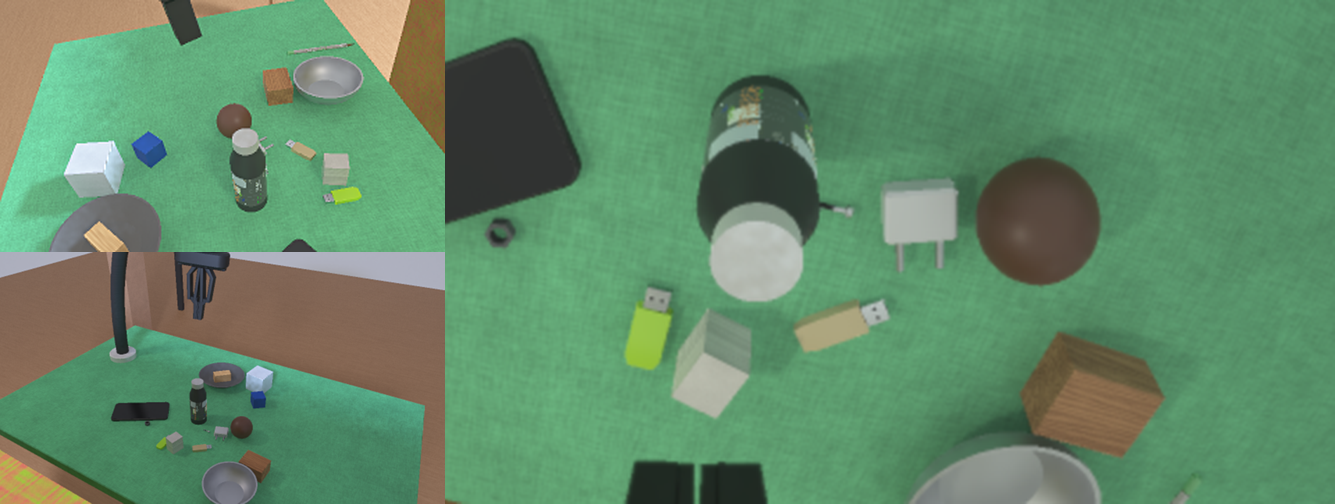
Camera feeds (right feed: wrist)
Operator: Which is farther away in this picture, the bottle at (759, 186) or the plug at (919, 215)?
A) the plug
B) the bottle
Robot: A
Operator: Which is farther away in this picture, the spot at (929, 420) or the nut at (495, 238)?
A) the nut at (495, 238)
B) the spot at (929, 420)
Robot: B
Operator: Which is farther away in this picture, the ball at (1036, 222) or the spot at (1312, 265)?
A) the ball at (1036, 222)
B) the spot at (1312, 265)
Robot: B
Operator: Measure how far the plug at (919, 215) and the block at (711, 364) are from each other.
A) 6cm
B) 12cm
Robot: B
Operator: The spot at (1049, 357) or the spot at (1124, 46): which one is nearer the camera?
A) the spot at (1049, 357)
B) the spot at (1124, 46)
Robot: B
